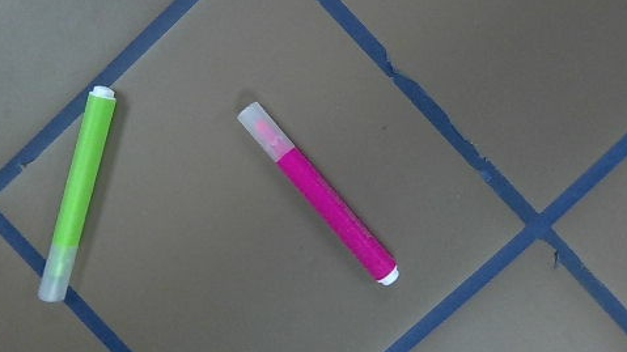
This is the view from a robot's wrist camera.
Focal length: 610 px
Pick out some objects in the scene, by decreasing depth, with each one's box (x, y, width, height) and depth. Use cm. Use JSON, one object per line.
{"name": "pink marker", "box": [238, 102, 161, 183], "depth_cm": 35.5}
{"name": "green marker", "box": [38, 86, 78, 216], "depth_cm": 35.4}

